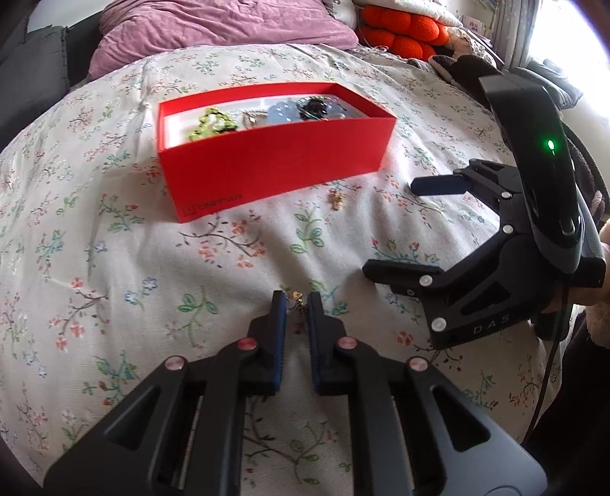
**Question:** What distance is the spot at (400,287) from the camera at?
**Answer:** 12.3 centimeters

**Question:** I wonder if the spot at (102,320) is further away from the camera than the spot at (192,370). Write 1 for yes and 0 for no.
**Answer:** 1

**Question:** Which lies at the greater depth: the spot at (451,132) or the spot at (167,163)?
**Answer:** the spot at (451,132)

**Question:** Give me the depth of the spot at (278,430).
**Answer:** 8.0 centimeters

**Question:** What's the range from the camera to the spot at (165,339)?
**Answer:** 10.1 centimeters

